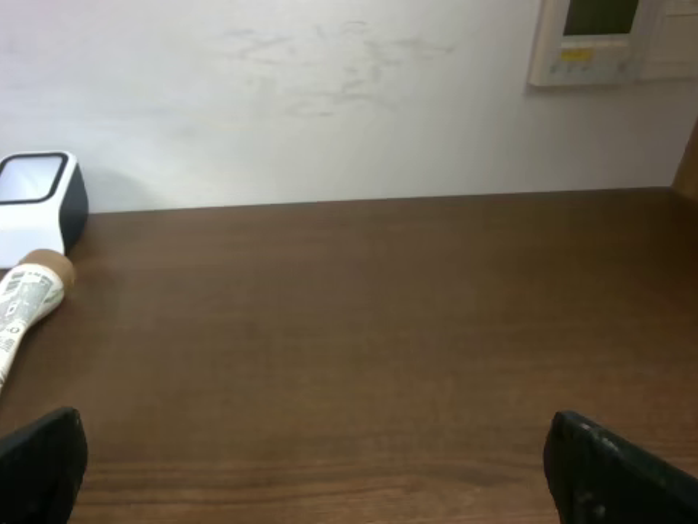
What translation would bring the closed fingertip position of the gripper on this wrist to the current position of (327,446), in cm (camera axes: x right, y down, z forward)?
(-0.6, 8.1, 20.1)

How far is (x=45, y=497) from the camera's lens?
3.11 inches

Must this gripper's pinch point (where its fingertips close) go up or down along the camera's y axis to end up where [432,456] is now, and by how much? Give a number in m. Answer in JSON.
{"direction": "down", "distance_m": 0.084}

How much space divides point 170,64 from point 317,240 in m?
0.261

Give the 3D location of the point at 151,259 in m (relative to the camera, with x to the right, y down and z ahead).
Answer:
(-0.214, -0.002, 0.496)

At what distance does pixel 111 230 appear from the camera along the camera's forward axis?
555 millimetres

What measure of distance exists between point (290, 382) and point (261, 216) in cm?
30.4

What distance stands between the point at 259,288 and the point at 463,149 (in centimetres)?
34.3

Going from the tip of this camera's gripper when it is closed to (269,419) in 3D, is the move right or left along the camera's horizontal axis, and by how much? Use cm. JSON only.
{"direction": "left", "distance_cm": 4.6}

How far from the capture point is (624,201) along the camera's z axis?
2.165ft

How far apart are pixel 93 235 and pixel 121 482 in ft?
1.193

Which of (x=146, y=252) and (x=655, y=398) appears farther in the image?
(x=146, y=252)

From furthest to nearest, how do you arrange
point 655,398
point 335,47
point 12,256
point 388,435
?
point 335,47
point 12,256
point 655,398
point 388,435

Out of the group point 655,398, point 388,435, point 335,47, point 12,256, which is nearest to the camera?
point 388,435

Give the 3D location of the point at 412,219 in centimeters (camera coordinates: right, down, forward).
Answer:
(7.8, -5.4, 59.7)

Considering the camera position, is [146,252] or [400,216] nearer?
[146,252]

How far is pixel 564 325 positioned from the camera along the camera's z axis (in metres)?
0.414

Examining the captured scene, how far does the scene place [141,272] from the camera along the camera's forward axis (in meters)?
0.472

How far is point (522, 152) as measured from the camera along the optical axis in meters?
0.645

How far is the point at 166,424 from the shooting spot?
1.000 feet

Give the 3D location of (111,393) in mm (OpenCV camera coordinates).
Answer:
(-171, 95, 326)

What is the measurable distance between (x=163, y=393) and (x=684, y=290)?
47.4 centimetres

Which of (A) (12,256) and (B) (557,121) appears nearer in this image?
(A) (12,256)

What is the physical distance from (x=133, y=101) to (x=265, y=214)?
205 millimetres

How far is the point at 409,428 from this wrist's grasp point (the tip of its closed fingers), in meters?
0.233

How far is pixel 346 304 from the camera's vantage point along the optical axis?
0.431 meters

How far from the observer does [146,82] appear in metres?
0.525
